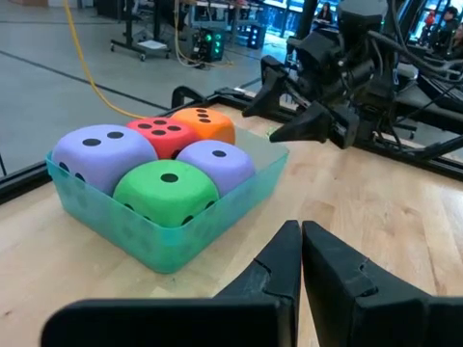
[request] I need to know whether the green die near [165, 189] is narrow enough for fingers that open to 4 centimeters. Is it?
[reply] no
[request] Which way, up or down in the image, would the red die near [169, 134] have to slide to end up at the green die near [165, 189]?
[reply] down
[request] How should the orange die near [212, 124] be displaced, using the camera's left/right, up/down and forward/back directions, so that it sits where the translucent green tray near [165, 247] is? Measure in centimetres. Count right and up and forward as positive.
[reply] [-1.5, -13.8, -15.3]
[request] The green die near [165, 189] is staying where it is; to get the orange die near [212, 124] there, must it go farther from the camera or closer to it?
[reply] closer
